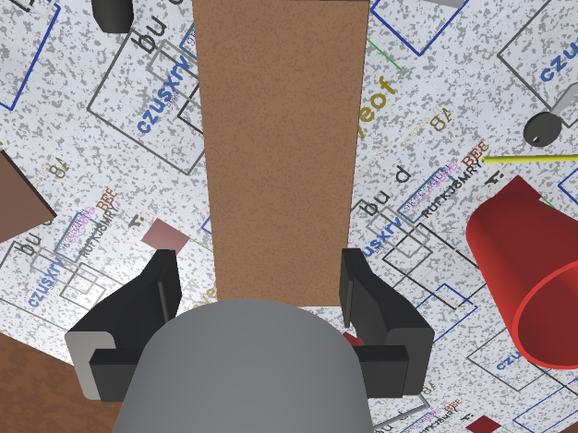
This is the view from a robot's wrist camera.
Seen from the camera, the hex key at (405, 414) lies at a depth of 387 mm.
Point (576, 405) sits 389 mm from the camera.
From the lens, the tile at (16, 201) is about 278 mm away.
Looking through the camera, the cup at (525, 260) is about 222 mm away.
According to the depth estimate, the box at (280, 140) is 240 mm from the camera.
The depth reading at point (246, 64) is 220 mm.
